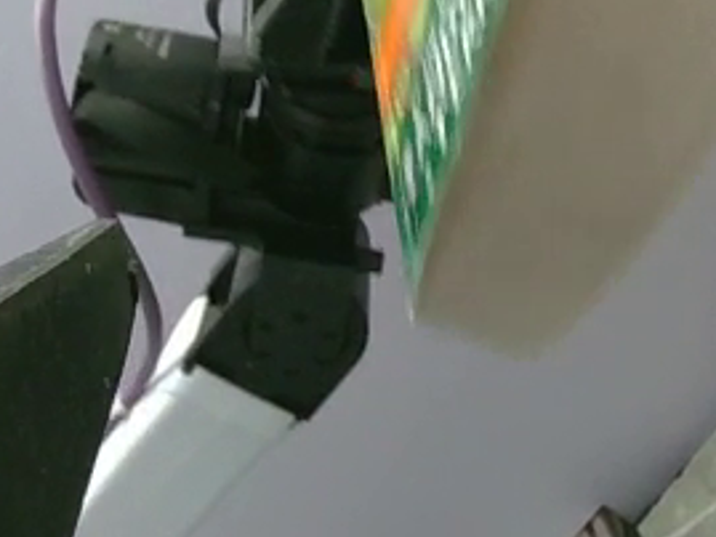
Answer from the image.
the point at (x=379, y=485) depth (centimeters) ... 89.3
the point at (x=139, y=91) camera range (centimeters) ... 37.6
the point at (x=334, y=264) distance from viewpoint (centimeters) ... 40.6
3D dist the point at (x=334, y=264) to the point at (x=139, y=91) (centimeters) ... 9.7
which farther the point at (x=568, y=285) vs the point at (x=594, y=519) ... point at (x=594, y=519)
line length the point at (x=594, y=519) to the point at (x=568, y=285) (centimeters) ... 82.2
